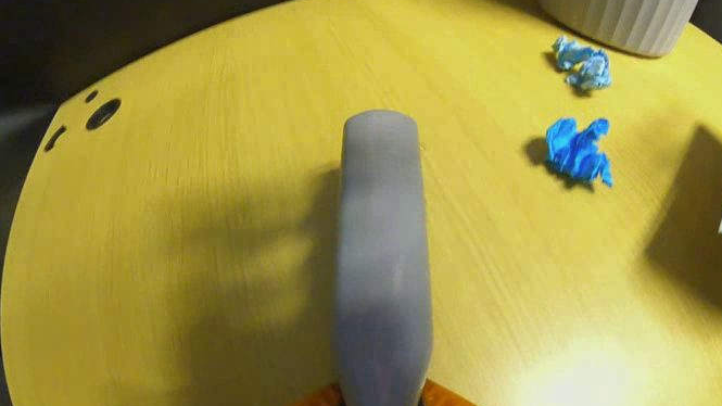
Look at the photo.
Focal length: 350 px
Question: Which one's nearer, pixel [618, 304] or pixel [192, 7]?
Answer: Pixel [618, 304] is the nearer one.

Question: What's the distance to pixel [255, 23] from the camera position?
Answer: Around 34.5 cm.

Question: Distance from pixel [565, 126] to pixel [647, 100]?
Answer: Estimated: 14.7 cm.

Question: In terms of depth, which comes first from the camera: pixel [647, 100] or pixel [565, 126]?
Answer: Pixel [565, 126] is closer.

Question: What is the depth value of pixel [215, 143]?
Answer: It's about 23.4 cm away.

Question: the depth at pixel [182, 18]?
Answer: Approximately 32.9 cm.

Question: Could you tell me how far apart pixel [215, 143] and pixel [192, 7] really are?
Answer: It's about 25.3 cm.

